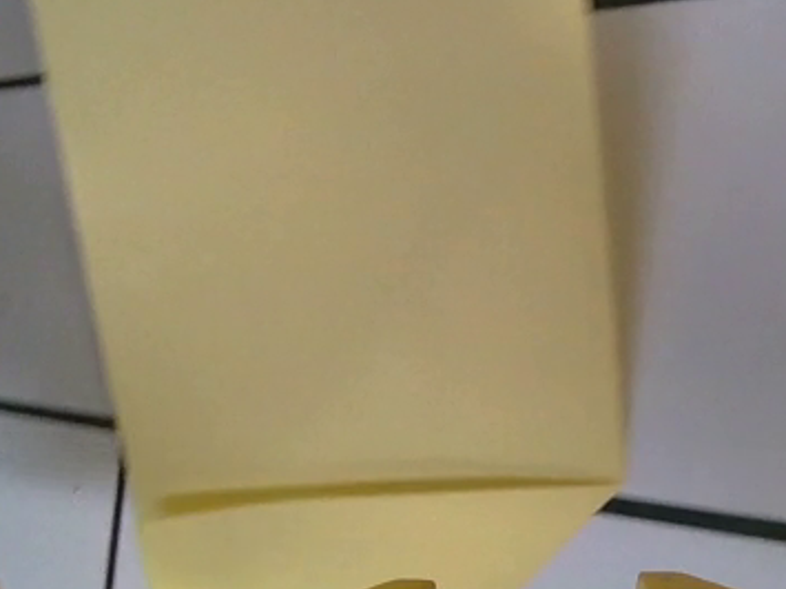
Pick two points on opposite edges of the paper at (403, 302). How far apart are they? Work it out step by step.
Actual size ~ 10.5 cm
Opposite edges: (98, 335), (613, 280)
Apparent size = sqrt((613 - 98)**2 + (335 - 280)**2) = 518 px
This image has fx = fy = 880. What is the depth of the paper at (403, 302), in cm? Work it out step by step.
Depth = focal length * actual size / apparent size = 880 * 10.5 / 518 = 17.8 cm
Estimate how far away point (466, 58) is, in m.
0.16
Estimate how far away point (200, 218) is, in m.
0.17
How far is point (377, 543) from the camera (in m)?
0.19
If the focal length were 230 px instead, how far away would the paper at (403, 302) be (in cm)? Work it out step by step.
Depth = focal length * actual size / apparent size = 230 * 10.5 / 518 = 4.7 cm
